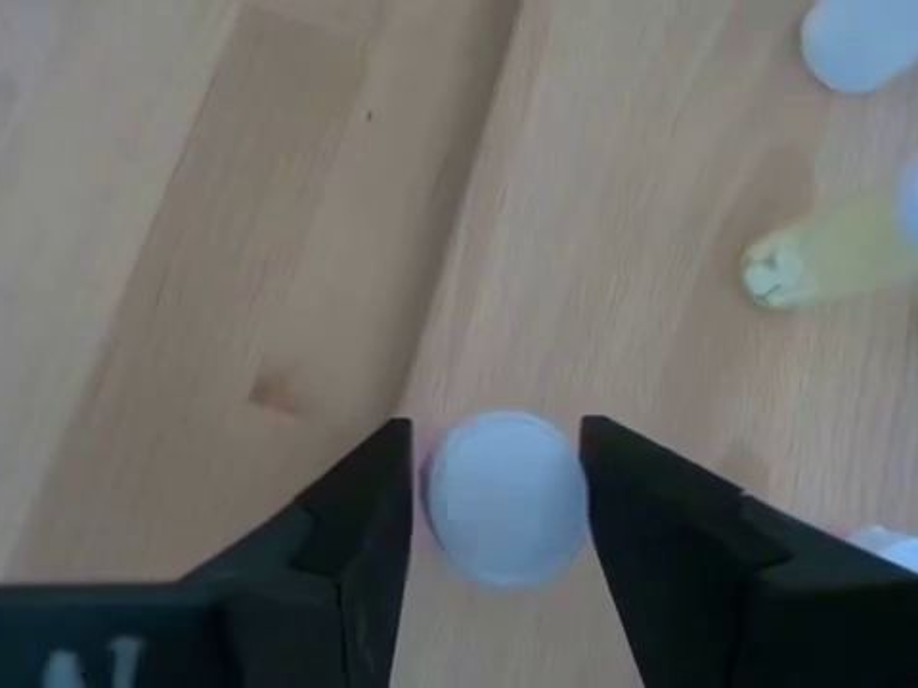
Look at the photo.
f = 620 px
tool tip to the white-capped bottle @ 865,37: 16.8 cm.
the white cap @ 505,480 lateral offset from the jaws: Left 0.2 cm.
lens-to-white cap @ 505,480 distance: 9.4 cm.
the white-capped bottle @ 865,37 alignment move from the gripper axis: Right 11.0 cm, up 7.6 cm.
